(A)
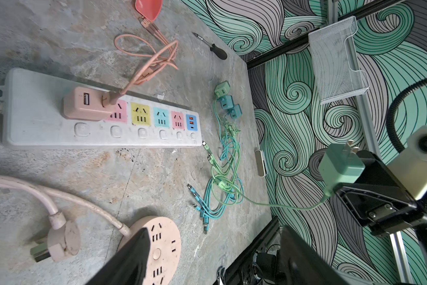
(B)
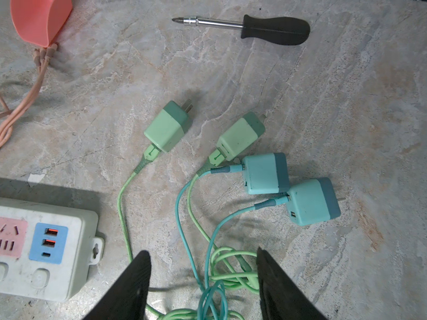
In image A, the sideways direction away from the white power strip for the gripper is right.
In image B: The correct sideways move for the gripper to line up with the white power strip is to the left.
